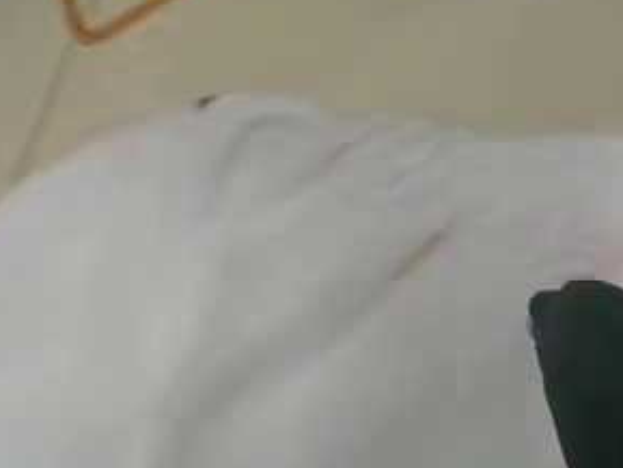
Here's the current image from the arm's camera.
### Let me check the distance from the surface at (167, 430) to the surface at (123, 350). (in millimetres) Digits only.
31

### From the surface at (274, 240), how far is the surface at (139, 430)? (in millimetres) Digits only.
69

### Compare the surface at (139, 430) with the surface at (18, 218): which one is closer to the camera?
surface at (139, 430)

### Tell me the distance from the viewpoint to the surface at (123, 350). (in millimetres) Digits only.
253

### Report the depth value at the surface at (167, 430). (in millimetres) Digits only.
236

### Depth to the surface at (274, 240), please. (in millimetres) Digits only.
257

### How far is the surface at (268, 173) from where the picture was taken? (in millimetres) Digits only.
268

